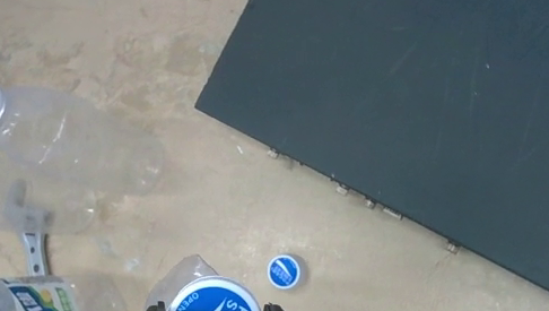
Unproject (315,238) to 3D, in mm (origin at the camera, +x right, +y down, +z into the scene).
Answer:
(35, 72, 426)

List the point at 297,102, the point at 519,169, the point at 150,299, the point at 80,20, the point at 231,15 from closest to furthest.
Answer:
1. the point at 519,169
2. the point at 297,102
3. the point at 150,299
4. the point at 231,15
5. the point at 80,20

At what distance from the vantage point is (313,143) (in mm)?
397

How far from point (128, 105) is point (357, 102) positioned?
25.3 cm

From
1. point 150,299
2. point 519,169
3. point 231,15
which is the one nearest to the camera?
point 519,169

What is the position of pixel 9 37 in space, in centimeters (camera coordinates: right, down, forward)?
(-33.4, -14.8, 59.8)

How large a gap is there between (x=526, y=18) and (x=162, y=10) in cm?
33.8

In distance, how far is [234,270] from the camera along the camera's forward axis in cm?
44.5

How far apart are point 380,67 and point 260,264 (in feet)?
0.637

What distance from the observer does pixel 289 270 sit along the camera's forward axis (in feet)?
1.356

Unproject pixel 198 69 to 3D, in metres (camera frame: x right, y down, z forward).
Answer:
(-0.078, -0.085, 0.497)

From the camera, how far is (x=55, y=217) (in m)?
0.466

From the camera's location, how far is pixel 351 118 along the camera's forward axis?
15.39 inches

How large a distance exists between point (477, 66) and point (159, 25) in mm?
315

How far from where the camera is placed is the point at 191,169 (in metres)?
0.479

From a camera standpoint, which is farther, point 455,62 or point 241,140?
point 241,140

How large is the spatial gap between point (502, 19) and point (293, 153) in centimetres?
17.4

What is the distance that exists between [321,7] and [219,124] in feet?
0.465

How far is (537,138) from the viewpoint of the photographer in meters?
0.347

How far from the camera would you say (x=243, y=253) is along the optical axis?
0.445 metres

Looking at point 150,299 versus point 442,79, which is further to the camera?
point 150,299

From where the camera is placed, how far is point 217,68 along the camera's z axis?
438 mm

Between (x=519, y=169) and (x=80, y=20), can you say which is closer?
(x=519, y=169)
